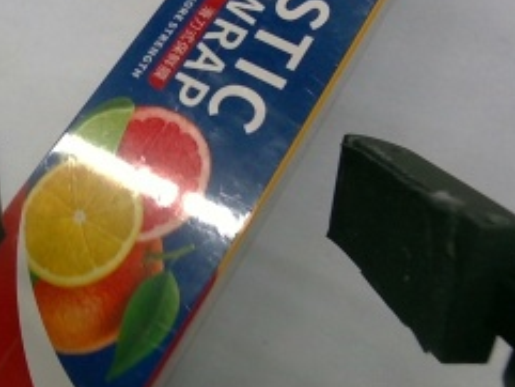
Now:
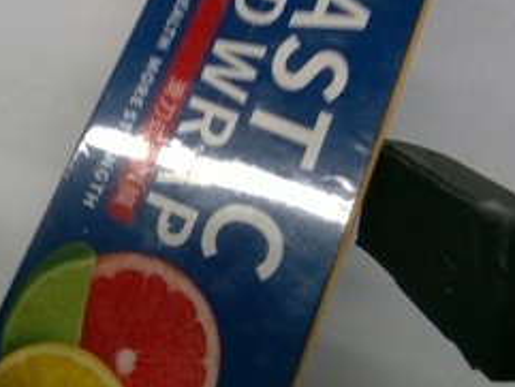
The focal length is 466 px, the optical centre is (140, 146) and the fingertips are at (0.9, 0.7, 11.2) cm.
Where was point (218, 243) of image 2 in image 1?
[220, 107]
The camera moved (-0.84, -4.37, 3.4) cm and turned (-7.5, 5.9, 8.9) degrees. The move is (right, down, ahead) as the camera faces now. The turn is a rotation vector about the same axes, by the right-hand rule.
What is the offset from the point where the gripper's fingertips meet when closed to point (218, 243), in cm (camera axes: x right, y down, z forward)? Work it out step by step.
Match in image 1: (220, 107)
Lens distortion: small
Without the rotation = (220, 107) rotated by (7.5, -5.9, -8.9) degrees = (161, 37)
Shift in y = 37 - 243 = -206 px
Pixels from centre = 37 - 146 = -109 px
Depth = (focal length * move down - pixels from centre * move ahead) / shift = (466 * (-4.37) - (-109) * 3.4) / (-206) = (-2036.42 - (-370.6)) / (-206) = -1665.82 / (-206) = 8.1 cm
Right of the camera = (x - centre x) * depth / focal length = (218 - 140) * 8.1 / 466 = 1.4 cm
Down from the camera = (y - centre y) * depth / focal length = (243 - 146) * 8.1 / 466 = 1.7 cm
Offset = (right, down, depth) - fingertips = (1.4, 1.7, 8.1) - (0.9, 0.7, 11.2) = (0.5, 1.0, -3.1) cm
Between the fingers? maybe
